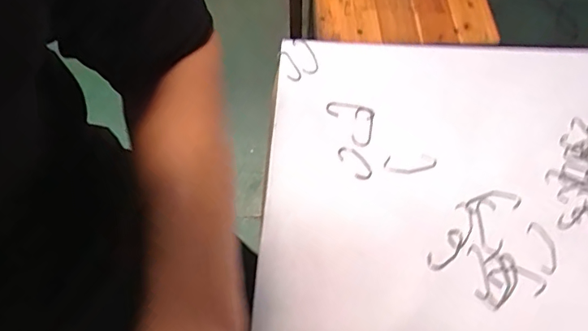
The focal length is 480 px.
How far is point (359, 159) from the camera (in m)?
0.392
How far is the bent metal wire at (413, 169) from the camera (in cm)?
39.5
